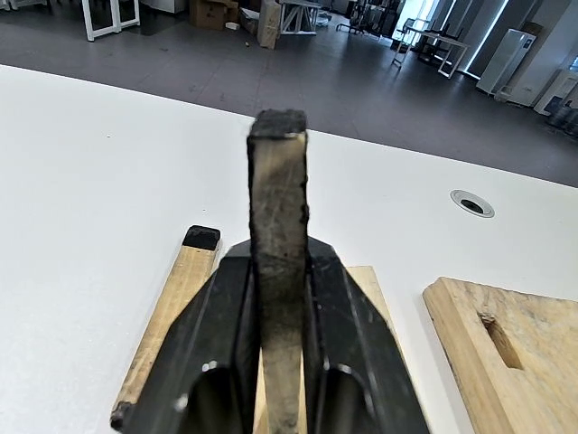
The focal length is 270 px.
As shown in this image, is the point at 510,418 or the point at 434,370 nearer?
the point at 510,418

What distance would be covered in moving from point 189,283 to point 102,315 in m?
0.052

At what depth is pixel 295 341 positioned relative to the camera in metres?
0.080

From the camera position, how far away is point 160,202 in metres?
0.244

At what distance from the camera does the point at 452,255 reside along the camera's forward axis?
285 mm

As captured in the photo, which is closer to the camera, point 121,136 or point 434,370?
point 434,370

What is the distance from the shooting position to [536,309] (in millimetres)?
215

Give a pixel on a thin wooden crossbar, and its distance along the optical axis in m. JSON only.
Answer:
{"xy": [281, 208], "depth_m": 0.063}

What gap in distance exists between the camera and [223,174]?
11.72 inches

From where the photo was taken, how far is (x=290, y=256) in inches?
2.68

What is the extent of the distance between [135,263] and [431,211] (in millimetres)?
325

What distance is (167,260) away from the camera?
8.00 inches

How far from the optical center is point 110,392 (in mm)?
139

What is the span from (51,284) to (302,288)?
0.184 meters

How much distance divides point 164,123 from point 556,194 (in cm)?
64.6

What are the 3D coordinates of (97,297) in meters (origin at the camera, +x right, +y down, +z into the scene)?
(-0.121, 0.042, 0.173)

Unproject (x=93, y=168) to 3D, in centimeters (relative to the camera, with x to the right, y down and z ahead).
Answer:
(-18.3, -5.9, 25.6)

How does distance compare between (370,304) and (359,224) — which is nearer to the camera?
(370,304)
